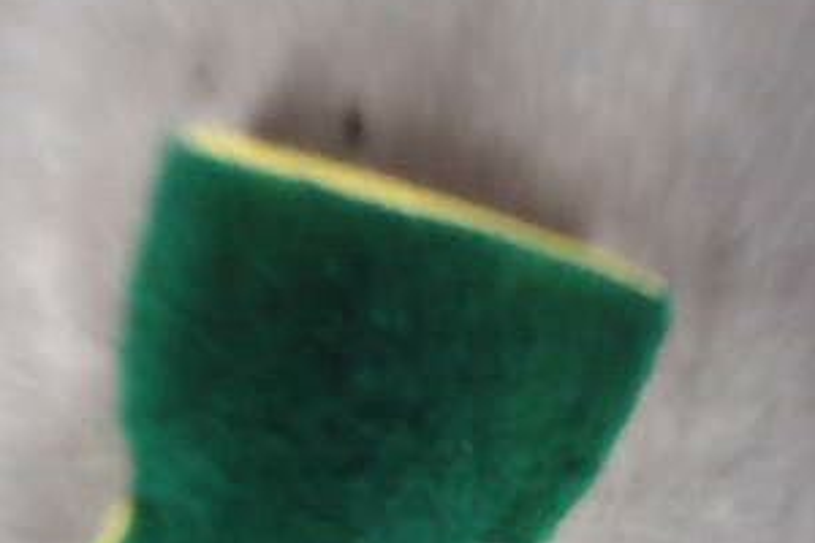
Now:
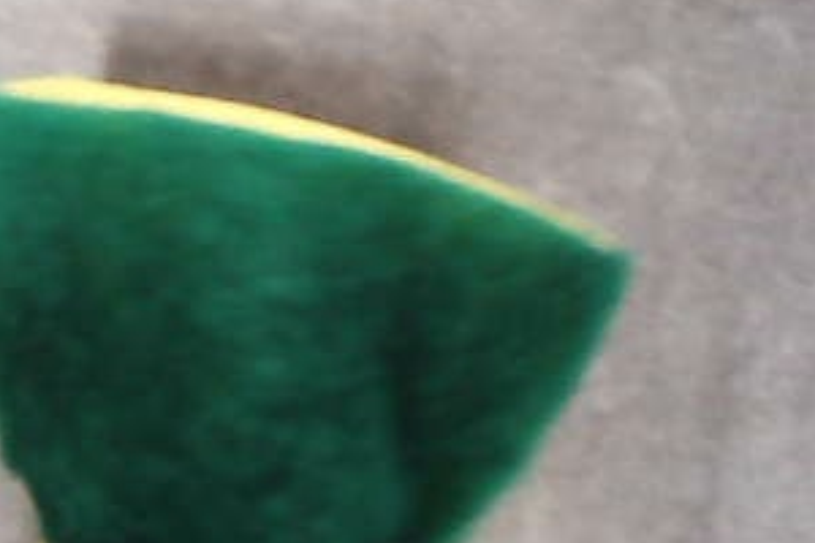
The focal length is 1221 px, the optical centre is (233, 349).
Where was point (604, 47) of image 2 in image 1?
out of view
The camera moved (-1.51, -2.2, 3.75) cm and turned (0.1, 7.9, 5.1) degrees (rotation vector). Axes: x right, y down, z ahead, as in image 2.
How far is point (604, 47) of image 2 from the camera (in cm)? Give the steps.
Match in image 1: out of view, so can't triangulate
Depth by eye ≈ 15.2 cm
